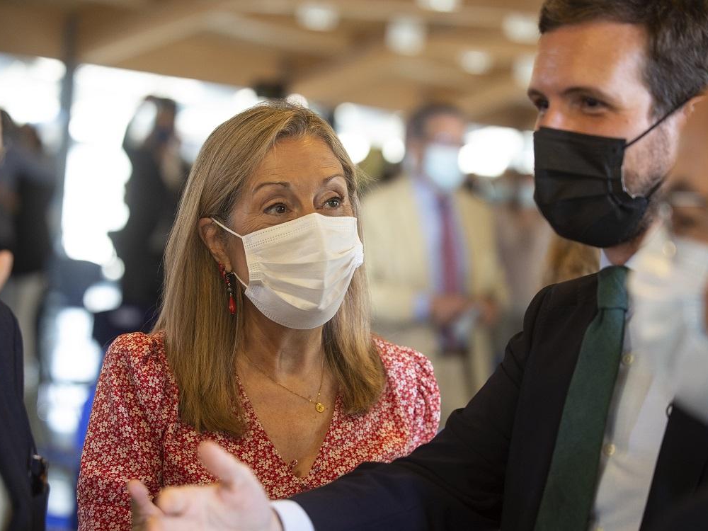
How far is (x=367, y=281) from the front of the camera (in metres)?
2.38

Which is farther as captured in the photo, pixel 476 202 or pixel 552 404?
pixel 476 202

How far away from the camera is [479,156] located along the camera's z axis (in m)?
18.2

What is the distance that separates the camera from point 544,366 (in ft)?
6.18

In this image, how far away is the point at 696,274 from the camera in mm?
1327

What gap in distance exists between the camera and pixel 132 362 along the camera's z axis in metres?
1.97

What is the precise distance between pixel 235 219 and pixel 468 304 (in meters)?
2.28

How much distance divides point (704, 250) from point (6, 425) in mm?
1217

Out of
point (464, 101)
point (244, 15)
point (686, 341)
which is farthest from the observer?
point (464, 101)

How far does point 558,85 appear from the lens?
78.9 inches

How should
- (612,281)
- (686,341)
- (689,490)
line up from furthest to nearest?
(612,281) → (689,490) → (686,341)

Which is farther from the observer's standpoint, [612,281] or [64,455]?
[64,455]

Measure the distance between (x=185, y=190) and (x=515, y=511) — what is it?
1099 millimetres

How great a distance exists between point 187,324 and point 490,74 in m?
13.8

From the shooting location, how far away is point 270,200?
208 centimetres

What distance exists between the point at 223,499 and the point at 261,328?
2.22 feet

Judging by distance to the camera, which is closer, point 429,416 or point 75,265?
point 429,416

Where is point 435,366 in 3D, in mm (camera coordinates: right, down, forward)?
(385, 475, 4239)

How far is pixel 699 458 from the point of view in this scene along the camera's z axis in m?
1.59

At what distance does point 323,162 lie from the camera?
211 centimetres

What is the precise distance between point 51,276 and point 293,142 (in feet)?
23.4

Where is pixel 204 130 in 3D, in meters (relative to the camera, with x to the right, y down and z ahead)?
(-2.34, -2.11, 14.08)

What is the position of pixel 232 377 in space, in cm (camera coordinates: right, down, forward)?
(-28, 26, 208)
